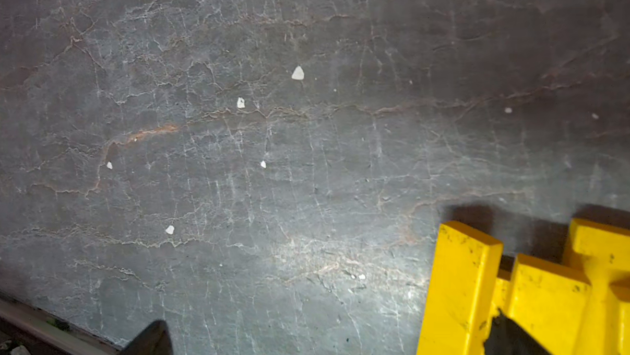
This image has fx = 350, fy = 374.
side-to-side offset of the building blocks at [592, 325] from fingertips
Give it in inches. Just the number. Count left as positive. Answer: -4.9
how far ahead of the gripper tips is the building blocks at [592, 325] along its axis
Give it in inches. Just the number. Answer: 2.0
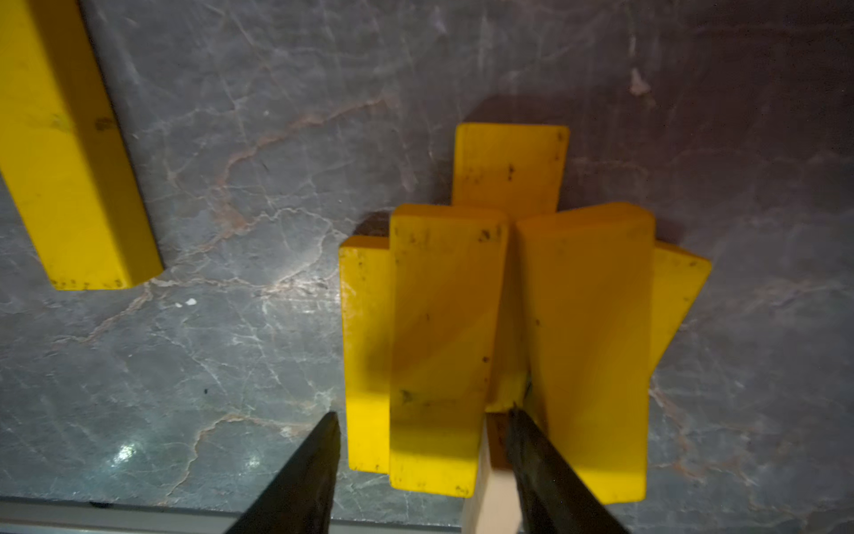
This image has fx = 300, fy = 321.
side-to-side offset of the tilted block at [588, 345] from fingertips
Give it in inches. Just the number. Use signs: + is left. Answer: -1.8
